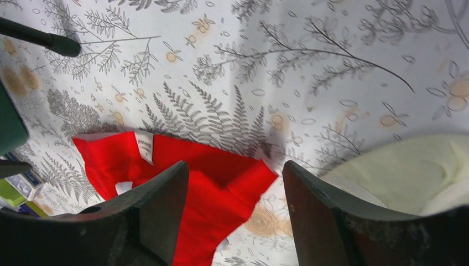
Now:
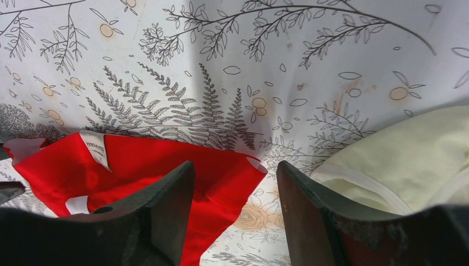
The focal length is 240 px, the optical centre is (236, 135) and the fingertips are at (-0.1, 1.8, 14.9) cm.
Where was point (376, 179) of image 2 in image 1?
[369, 191]
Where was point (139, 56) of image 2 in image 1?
[191, 76]
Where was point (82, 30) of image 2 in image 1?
[154, 55]
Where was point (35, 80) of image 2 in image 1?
[112, 88]
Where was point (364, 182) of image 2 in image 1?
[359, 193]
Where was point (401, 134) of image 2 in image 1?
[391, 155]
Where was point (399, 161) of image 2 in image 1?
[389, 177]
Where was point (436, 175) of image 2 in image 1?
[419, 190]
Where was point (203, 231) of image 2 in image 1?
[220, 223]
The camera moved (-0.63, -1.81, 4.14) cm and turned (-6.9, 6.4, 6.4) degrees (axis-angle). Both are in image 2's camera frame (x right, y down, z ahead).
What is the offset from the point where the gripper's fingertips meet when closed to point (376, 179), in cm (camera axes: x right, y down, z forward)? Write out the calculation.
In image 1: (369, 191)
Lens distortion: small
Without the rotation = (369, 191) rotated by (6.9, -6.4, -6.4) degrees = (337, 147)
Disparity in x = 337 − 376 = -39 px
Pixels from centre = 337 − 236 = 101 px
Depth = (focal length × move right − pixels from centre × move ahead) ÷ disparity = (240 × (-0.63) − 101 × 4.14) ÷ (-39) = (-151.2 − 418.14) ÷ (-39) = -569.34 ÷ (-39) = 14.6 cm
Right of the camera = (x − centre x) × depth ÷ focal length = (376 − 236) × 14.6 ÷ 240 = 8.5 cm
Down from the camera = (y − centre y) × depth ÷ focal length = (179 − 135) × 14.6 ÷ 240 = 2.7 cm
From the fingertips = (right, down, depth) − fingertips = (8.5, 2.7, 14.6) − (-0.1, 1.8, 14.9) = (8.6, 0.9, -0.3) cm
If I closed now, would that point be between the fingertips? no
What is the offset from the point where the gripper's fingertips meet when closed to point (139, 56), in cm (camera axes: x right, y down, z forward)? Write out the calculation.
In image 1: (191, 76)
Lens distortion: small
Without the rotation = (191, 76) rotated by (6.9, -6.4, -6.4) degrees = (152, 49)
Disparity in x = 152 − 139 = 13 px
Pixels from centre = 152 − 236 = -84 px
Depth = (focal length × move right − pixels from centre × move ahead) ÷ disparity = (240 × (-0.63) − (-84) × 4.14) ÷ 13 = (-151.2 − (-347.76)) ÷ 13 = 196.56 ÷ 13 = 15.1 cm
Right of the camera = (x − centre x) × depth ÷ focal length = (139 − 236) × 15.1 ÷ 240 = -6.1 cm
Down from the camera = (y − centre y) × depth ÷ focal length = (56 − 135) × 15.1 ÷ 240 = -5.0 cm
From the fingertips = (right, down, depth) − fingertips = (-6.1, -5.0, 15.1) − (-0.1, 1.8, 14.9) = (-6.0, -6.8, 0.2) cm
If I closed now, would that point be between the fingertips? no
